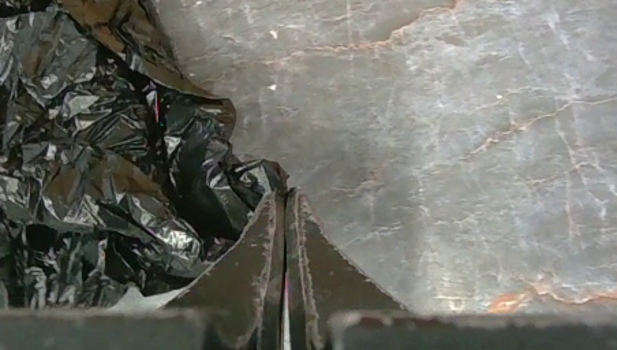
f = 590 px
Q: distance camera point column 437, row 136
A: 0.237 m.
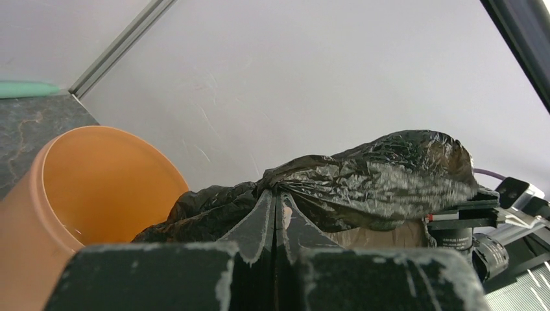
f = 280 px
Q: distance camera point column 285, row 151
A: 0.773 m.
